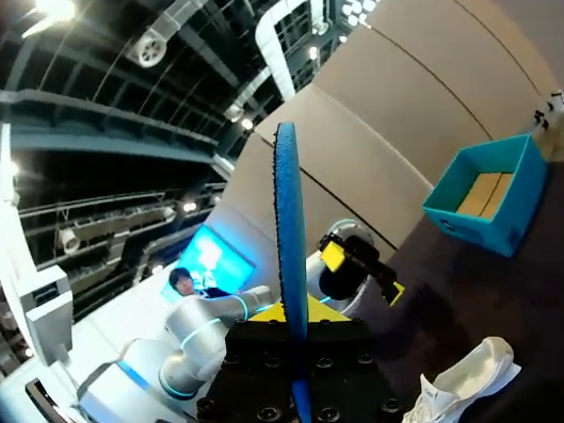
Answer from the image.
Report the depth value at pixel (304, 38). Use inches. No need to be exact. 191 inches
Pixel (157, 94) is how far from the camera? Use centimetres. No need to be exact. 353 centimetres
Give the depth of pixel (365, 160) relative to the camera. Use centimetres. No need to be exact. 170 centimetres
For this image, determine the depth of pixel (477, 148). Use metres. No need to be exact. 0.52 metres
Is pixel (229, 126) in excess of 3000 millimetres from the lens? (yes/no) Yes
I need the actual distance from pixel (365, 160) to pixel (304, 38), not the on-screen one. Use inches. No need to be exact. 212 inches
